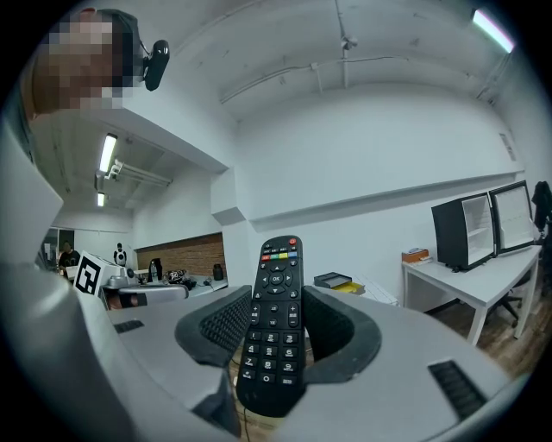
Question: How much distance separates the camera from the spot at pixel 213,287, in cm? Roughly is fine. Say it as you would aloud.
Answer: one hundred thirty-seven centimetres

Question: ok so the spot at pixel 204,165 and the spot at pixel 181,295, which one is further away from the camera in this shot
Answer: the spot at pixel 204,165

Question: Measure the straight-line distance from the spot at pixel 213,287 to the spot at pixel 204,165. Answer in cm. Roughly is fine. Say it as you would aloud.
Answer: one hundred forty-six centimetres

